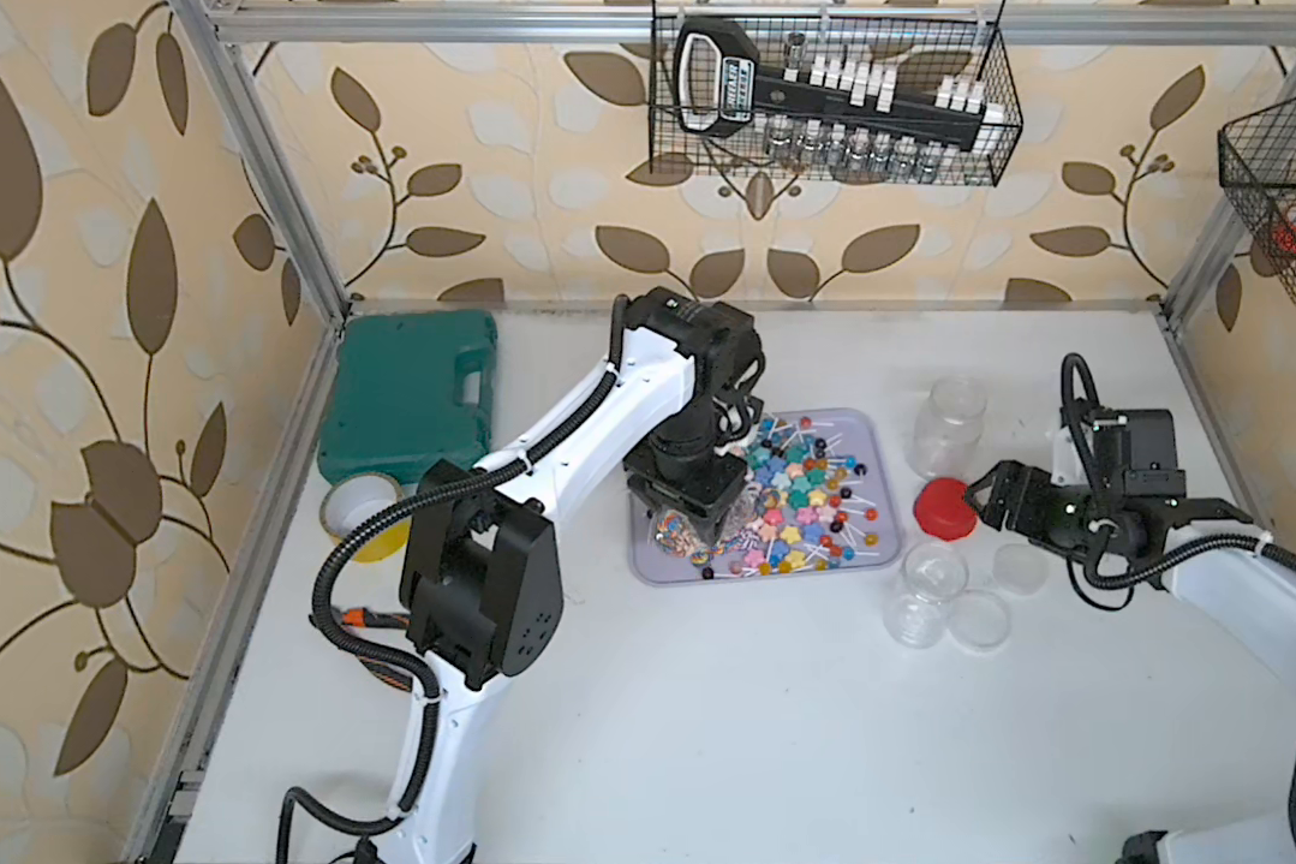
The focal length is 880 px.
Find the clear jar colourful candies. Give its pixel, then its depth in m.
(935, 573), 0.861 m
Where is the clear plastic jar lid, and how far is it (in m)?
(978, 618), 0.950 m
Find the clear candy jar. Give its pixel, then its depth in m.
(948, 427), 0.975 m
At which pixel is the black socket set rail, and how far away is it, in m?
(721, 77), 0.867 m
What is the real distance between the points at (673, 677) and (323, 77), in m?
0.765
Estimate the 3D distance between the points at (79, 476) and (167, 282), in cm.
23.0
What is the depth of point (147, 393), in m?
0.868
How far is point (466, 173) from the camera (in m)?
1.103
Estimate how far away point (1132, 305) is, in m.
1.248
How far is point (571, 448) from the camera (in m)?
0.580
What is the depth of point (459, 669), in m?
0.580
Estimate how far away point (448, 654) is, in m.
0.591
